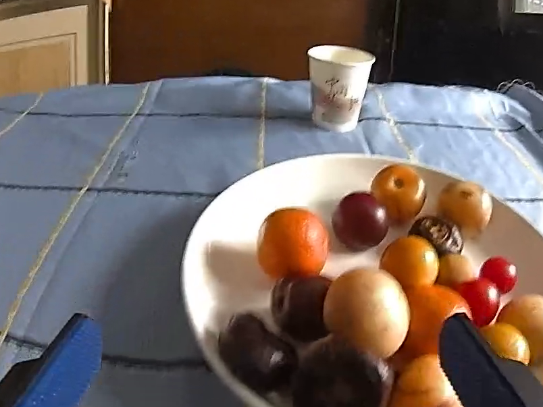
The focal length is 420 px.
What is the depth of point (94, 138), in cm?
42.5
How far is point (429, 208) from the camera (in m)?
0.321
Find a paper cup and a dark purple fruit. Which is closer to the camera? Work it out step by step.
Paper cup: pixel (340, 90), depth ≈ 42.6 cm
Dark purple fruit: pixel (340, 387), depth ≈ 15.1 cm
Compare the depths: 15.1 < 42.6
Closer to the camera: dark purple fruit
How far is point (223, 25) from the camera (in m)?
1.150
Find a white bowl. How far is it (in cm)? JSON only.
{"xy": [208, 245], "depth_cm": 25.2}
